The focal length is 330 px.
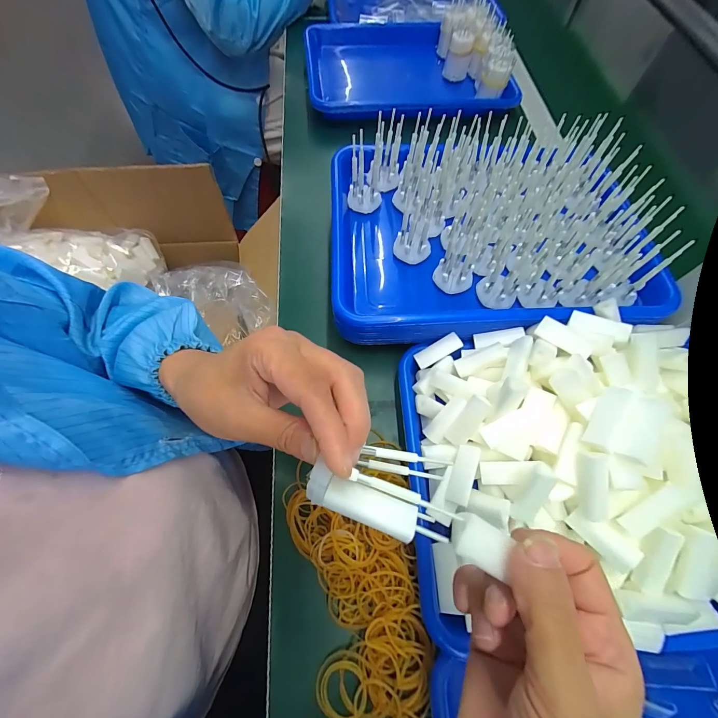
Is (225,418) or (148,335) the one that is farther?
(148,335)

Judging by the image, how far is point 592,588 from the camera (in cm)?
15.4

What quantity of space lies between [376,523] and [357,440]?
3.9 cm

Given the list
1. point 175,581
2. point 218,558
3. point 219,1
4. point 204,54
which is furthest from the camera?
point 204,54

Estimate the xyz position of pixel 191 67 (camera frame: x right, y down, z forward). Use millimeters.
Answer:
(-381, -665, 759)

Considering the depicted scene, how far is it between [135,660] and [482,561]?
0.195 meters

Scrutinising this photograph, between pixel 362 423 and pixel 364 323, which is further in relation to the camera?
pixel 364 323

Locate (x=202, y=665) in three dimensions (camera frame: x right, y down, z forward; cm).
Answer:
(-12.5, 24.5, 26.6)

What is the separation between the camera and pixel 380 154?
1.146 feet

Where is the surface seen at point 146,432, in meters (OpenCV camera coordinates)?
(-0.143, 0.050, 0.224)

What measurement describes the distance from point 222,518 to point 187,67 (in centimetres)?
96.8

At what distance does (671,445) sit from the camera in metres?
0.240

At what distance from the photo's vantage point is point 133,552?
0.190 metres

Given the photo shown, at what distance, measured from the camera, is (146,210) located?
0.612 metres

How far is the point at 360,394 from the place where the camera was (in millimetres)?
170

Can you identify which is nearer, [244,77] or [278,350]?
[278,350]

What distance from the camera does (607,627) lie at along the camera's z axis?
0.478 feet

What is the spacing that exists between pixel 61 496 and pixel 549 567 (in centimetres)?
23.5

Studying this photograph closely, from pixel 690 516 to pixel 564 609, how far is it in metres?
0.200

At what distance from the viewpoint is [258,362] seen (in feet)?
0.567

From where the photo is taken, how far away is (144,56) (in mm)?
753

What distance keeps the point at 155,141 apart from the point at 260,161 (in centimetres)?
28.5

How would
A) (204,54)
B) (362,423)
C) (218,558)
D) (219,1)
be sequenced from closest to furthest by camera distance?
(362,423) → (218,558) → (219,1) → (204,54)
